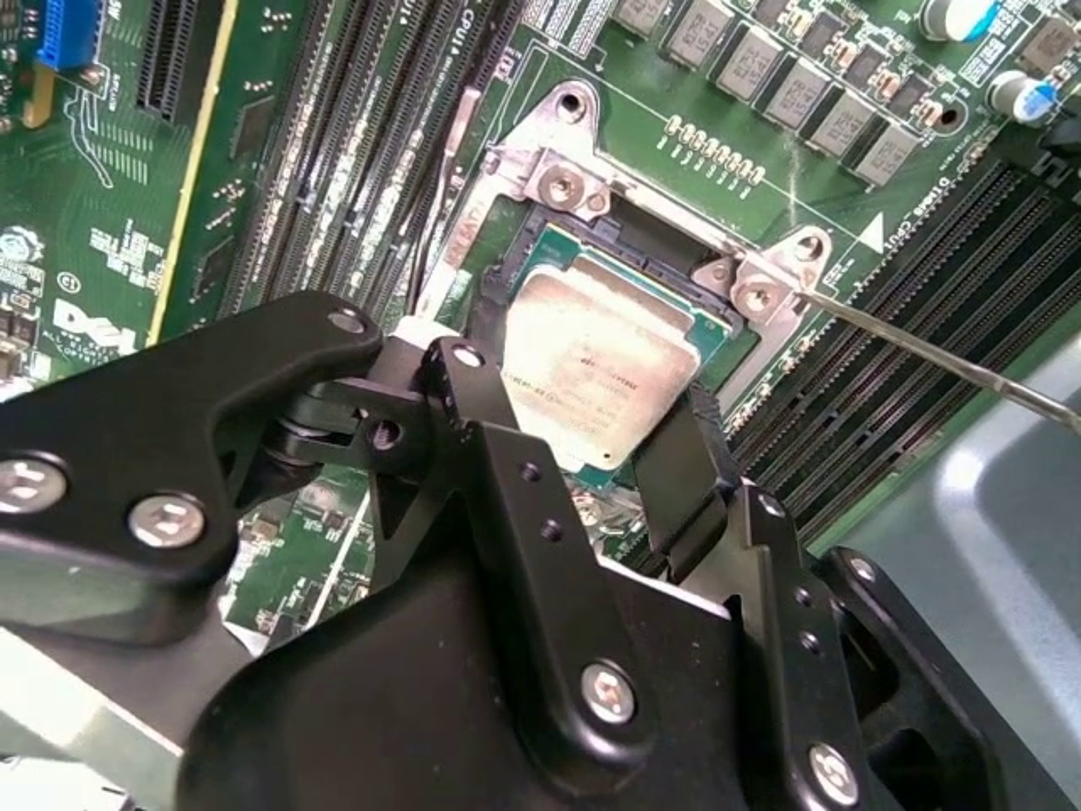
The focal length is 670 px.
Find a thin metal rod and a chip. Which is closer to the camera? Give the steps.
Thin metal rod: at (966, 370), depth ≈ 9.6 cm
Chip: at (257, 117), depth ≈ 11.6 cm
Comparison: 9.6 < 11.6
Closer: thin metal rod
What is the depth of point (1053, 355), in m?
0.149
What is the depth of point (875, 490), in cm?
16.9
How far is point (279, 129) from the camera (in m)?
0.128
